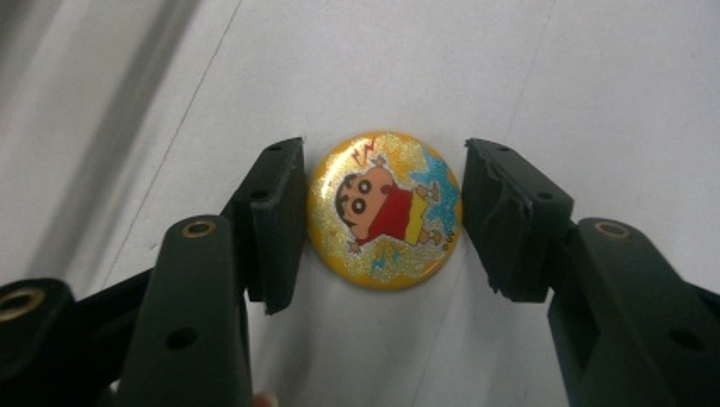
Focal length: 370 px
Distance of the cartoon boy at pixel 384,216 relative to the spot at pixel 517,362?
About 5.5 cm.
which one is more distant the cartoon boy at pixel 384,216 or the spot at pixel 265,192
The cartoon boy at pixel 384,216.
What depth does the camera see the spot at pixel 423,92 at?
About 11.1 cm.
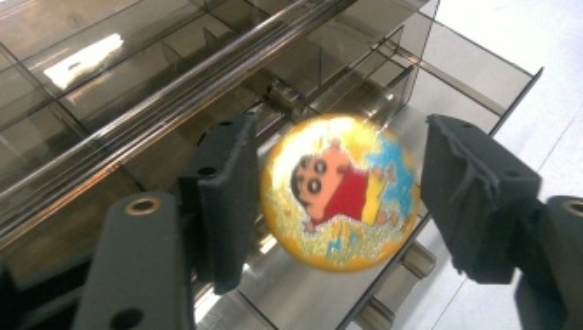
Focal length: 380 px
Distance of the yellow ball at pixel 339,194 relative to the spot at pixel 432,247?
About 10.7 cm.
which one is more distant the spot at pixel 365,315 or the yellow ball at pixel 339,194
The spot at pixel 365,315.
What depth does the camera see the spot at pixel 432,247 at?
About 17.8 cm.
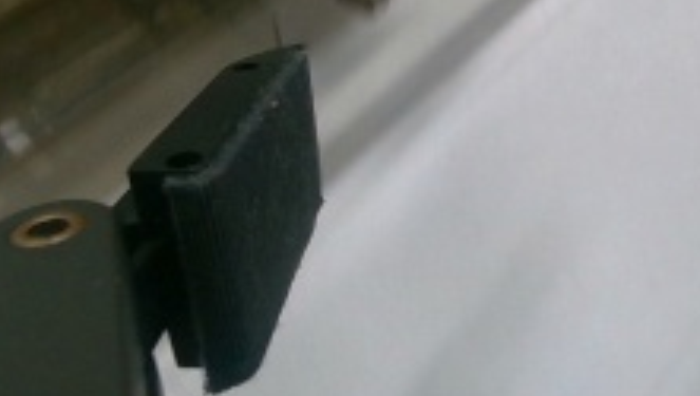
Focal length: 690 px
Distance of the spot at pixel 58,55 relative to the spot at pixel 612,137?
About 17.1 cm.
which one is more distant the spot at pixel 356,327 or the spot at pixel 58,55
The spot at pixel 58,55.
What depth does the camera see the spot at pixel 612,137 at?
About 19.8 cm.
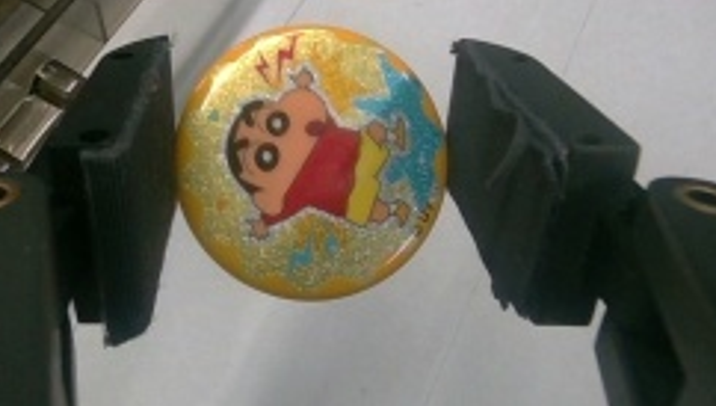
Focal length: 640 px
Distance of the badge at pixel 312,161 relative to the spot at pixel 424,155?
About 1.7 cm.
which one is more distant the spot at pixel 377,253 or the spot at pixel 309,354
The spot at pixel 309,354.
What depth does the camera see the badge at pixel 312,161 at?
About 9.2 cm.
